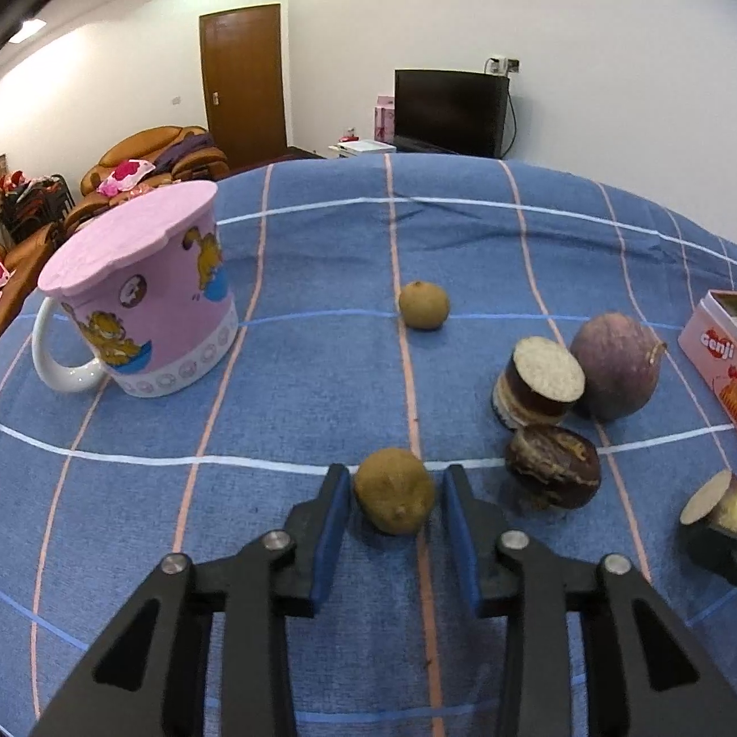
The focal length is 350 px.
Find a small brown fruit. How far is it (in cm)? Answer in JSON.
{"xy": [393, 487], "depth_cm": 10.3}
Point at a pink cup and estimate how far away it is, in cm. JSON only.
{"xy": [142, 280], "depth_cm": 10.5}
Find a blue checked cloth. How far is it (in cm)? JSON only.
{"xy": [201, 490], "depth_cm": 11.6}
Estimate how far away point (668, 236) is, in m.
0.217
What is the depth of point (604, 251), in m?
0.215
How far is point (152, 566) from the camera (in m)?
0.094
